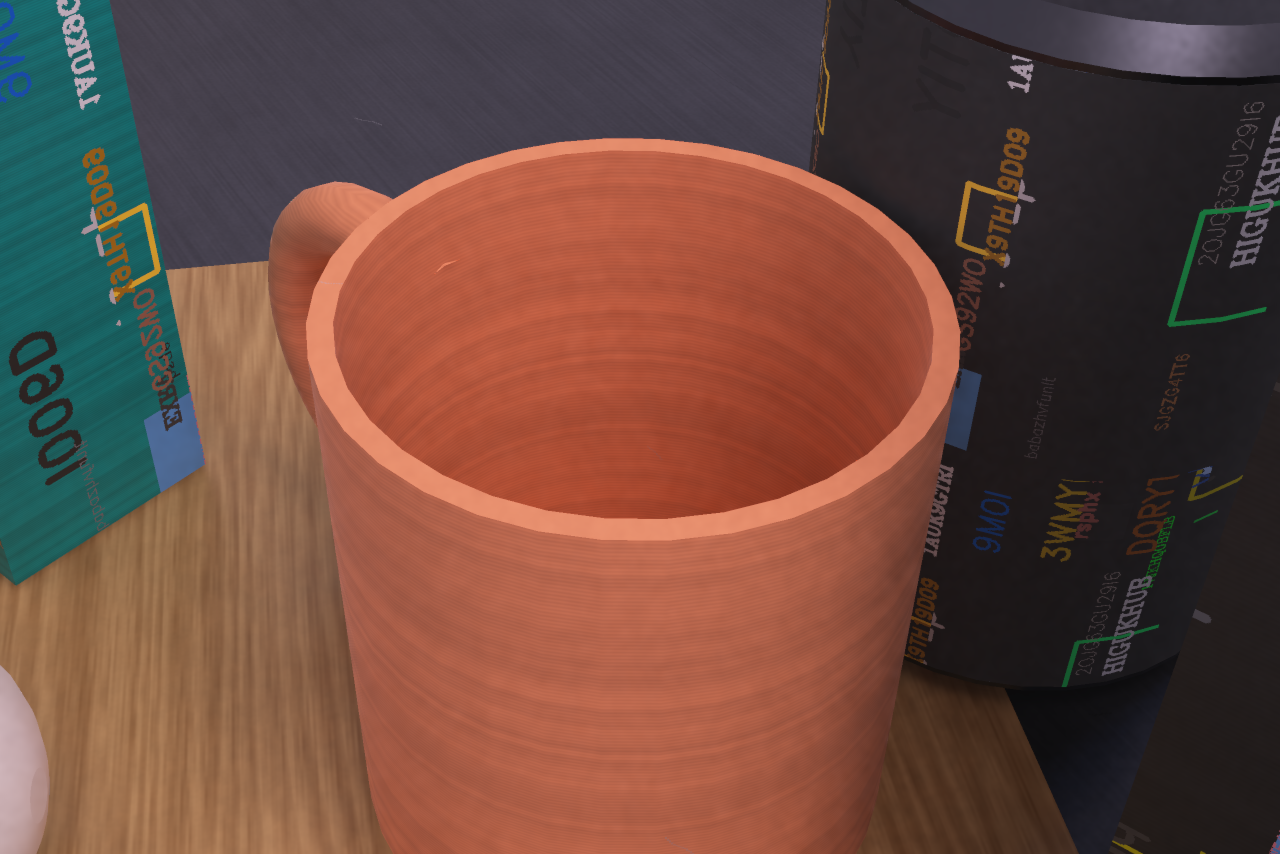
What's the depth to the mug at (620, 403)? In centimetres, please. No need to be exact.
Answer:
Roughly 24 cm
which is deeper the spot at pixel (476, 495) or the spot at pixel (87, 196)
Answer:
The spot at pixel (87, 196)
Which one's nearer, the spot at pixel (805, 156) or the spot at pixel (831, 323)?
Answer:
The spot at pixel (831, 323)
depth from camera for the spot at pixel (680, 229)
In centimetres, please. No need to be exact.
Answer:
Roughly 22 cm
